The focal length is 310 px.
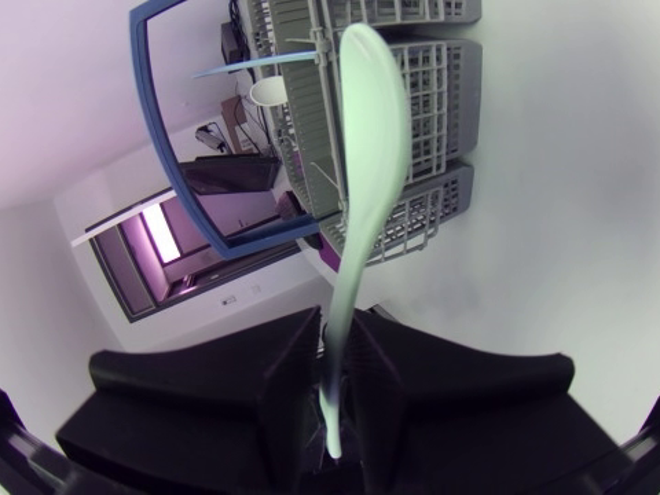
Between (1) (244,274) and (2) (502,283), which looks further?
(1) (244,274)

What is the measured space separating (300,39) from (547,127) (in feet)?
0.540

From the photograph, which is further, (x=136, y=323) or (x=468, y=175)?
(x=136, y=323)

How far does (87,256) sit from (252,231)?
9.894ft

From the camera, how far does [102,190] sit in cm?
227.5

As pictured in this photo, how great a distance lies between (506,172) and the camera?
195 mm

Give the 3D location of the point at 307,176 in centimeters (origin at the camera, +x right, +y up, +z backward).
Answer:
(-1.9, 5.7, -25.0)

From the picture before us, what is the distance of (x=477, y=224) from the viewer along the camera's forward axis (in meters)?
0.252

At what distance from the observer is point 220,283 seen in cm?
278.9

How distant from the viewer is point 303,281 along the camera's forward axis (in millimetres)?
3013

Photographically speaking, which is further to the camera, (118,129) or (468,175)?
(118,129)

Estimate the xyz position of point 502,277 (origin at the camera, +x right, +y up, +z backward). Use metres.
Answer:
(0.151, -0.027, -0.244)

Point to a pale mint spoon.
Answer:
(356,179)

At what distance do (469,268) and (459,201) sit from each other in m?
0.083

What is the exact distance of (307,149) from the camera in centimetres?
23.3

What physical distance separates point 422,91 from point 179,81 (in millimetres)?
1557

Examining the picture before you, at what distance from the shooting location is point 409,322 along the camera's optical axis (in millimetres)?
508

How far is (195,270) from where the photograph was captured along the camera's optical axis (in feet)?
14.257
